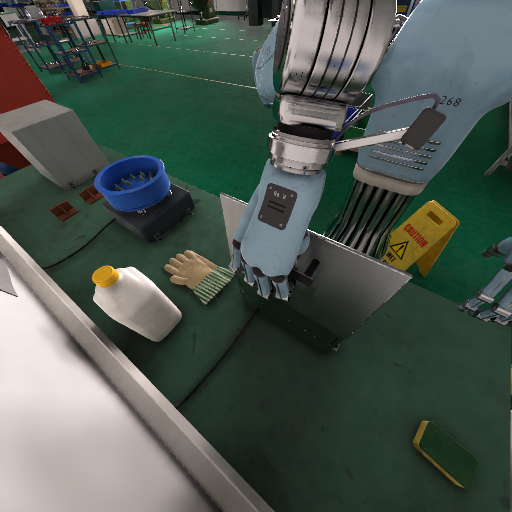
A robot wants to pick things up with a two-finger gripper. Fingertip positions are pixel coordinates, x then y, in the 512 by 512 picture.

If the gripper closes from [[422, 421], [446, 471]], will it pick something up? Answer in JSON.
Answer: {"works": false, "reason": "finger_hits_object"}

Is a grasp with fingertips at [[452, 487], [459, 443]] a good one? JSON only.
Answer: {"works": true}

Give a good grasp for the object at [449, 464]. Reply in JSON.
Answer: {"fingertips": [[433, 470], [450, 435]]}

